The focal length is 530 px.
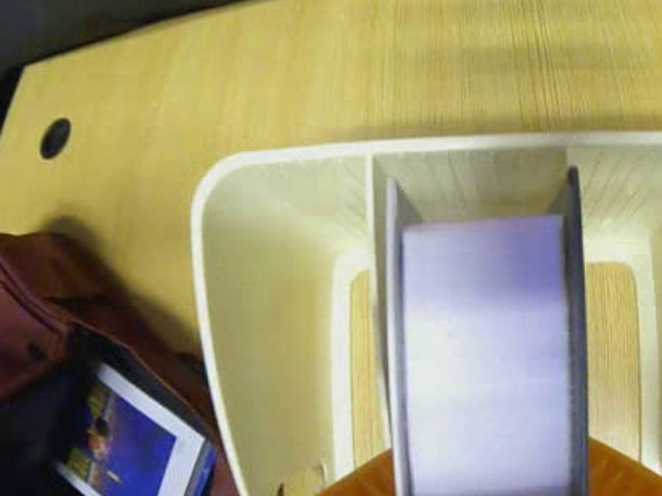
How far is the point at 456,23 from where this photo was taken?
401mm

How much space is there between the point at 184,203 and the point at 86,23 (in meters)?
0.265

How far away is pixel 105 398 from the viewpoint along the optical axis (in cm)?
40.1

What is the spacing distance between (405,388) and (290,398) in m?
0.229

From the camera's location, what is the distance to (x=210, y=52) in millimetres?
481

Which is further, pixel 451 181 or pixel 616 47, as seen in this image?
pixel 616 47

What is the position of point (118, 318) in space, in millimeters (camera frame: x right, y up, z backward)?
(-194, -70, -435)

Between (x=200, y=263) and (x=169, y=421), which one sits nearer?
(x=200, y=263)

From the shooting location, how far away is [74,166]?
52.4 cm

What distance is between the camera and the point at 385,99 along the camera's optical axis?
1.343 feet

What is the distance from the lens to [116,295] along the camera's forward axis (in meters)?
0.462

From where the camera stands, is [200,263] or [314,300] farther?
[314,300]

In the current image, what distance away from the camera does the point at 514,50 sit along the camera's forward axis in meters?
0.380

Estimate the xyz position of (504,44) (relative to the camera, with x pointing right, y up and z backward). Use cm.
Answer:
(13.6, 19.3, -38.4)

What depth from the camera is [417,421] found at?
104 mm

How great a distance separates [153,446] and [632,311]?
0.388 m

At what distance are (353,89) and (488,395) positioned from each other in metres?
0.370

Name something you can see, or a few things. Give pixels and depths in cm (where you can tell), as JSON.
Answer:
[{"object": "book", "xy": [492, 443], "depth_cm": 9.8}, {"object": "schoolbag", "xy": [23, 313]}]
